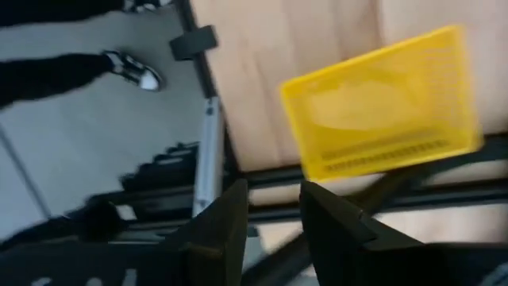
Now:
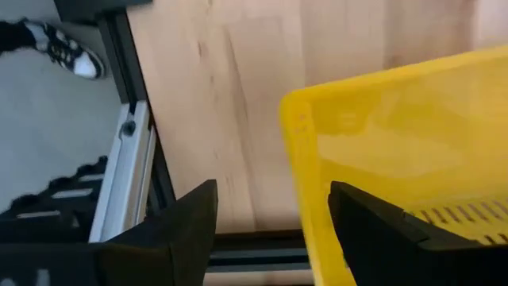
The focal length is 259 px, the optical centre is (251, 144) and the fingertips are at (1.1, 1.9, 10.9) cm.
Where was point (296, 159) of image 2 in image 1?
[294, 123]
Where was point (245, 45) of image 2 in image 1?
[266, 62]
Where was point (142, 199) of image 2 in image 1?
[221, 153]
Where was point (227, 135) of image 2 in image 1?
[261, 111]
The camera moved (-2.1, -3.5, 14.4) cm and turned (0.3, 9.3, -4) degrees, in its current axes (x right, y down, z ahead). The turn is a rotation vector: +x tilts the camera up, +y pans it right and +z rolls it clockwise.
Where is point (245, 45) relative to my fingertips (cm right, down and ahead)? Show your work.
Same point in image 1: (266, 62)
Lens distortion: small
With the camera's turn undone = (266, 62) rotated by (-0.3, -9.3, 4) degrees = (230, 63)
Disparity in y = 63 - 45 = 18 px
Pixels from centre = 63 - 144 = -81 px
Depth = (focal length × move down - pixels from centre × move ahead) / disparity = (259 × (-3.5) - (-81) × 14.4) / 18 = (-906.5 - (-1166.4)) / 18 = 259.9 / 18 = 14.4 cm
Right of the camera = (x - centre x) × depth / focal length = (245 - 251) × 14.4 / 259 = -0.3 cm
Down from the camera = (y - centre y) × depth / focal length = (45 - 144) × 14.4 / 259 = -5.5 cm
Offset = (right, down, depth) - fingertips = (-0.3, -5.5, 14.4) - (1.1, 1.9, 10.9) = (-1.4, -7.4, 3.5) cm
Between the fingers? no
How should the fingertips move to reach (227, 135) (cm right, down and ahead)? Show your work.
Same point in image 1: (261, 111)
Lens distortion: small
With the camera's turn undone = (261, 111) rotated by (-0.3, -9.3, 4) degrees = (221, 111)
Disparity in y = 111 - 135 = -24 px
Pixels from centre = 111 - 144 = -33 px
Depth = (focal length × move down - pixels from centre × move ahead) / disparity = (259 × (-3.5) - (-33) × 14.4) / (-24) = (-906.5 - (-475.2)) / (-24) = -431.3 / (-24) = 18.0 cm
Right of the camera = (x - centre x) × depth / focal length = (227 - 251) × 18.0 / 259 = -1.7 cm
Down from the camera = (y - centre y) × depth / focal length = (135 - 144) × 18.0 / 259 = -0.6 cm
Offset = (right, down, depth) - fingertips = (-1.7, -0.6, 18.0) - (1.1, 1.9, 10.9) = (-2.8, -2.5, 7.1) cm
Between the fingers? no
